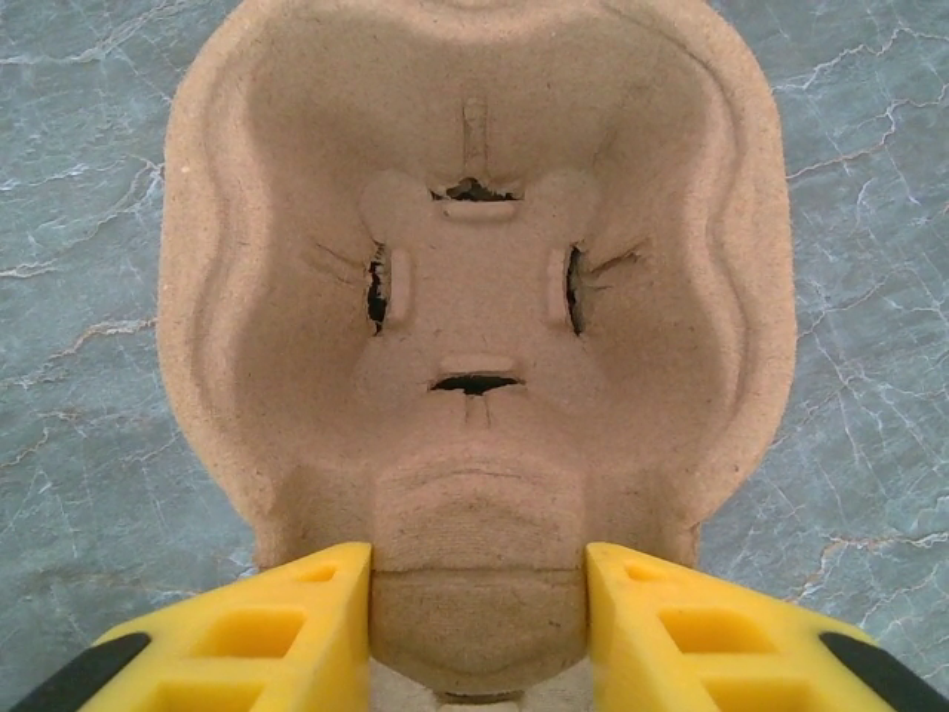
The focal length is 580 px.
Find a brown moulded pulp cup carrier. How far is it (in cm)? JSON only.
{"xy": [475, 297], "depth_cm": 13.8}
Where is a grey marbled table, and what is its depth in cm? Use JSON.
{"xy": [89, 223], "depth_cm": 18.7}
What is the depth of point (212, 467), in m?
0.091
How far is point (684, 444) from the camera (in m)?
0.099
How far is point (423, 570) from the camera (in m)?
0.088
